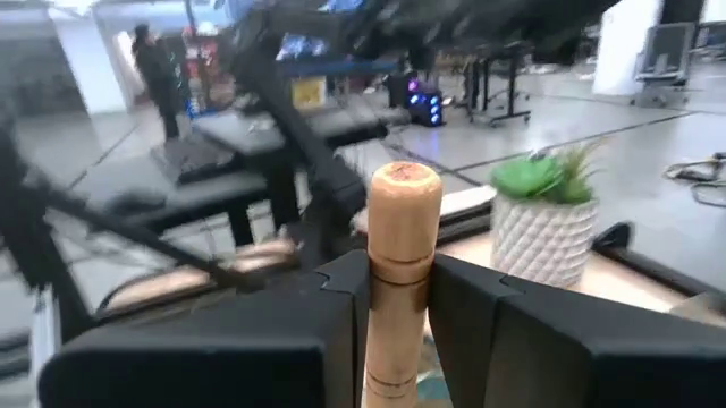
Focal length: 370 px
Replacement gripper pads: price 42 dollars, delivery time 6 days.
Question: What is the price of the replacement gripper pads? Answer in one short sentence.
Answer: The replacement gripper pads cost 42 dollars.

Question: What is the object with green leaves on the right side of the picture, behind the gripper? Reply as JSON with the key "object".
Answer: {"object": "potted plant"}

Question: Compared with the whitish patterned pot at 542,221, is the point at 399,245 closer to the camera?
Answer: yes

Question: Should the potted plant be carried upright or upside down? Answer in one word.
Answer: Upright

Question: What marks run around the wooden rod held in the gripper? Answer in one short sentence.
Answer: Thin dark lines run around the rod.

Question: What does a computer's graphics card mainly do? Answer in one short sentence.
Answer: It renders the images shown on the screen.

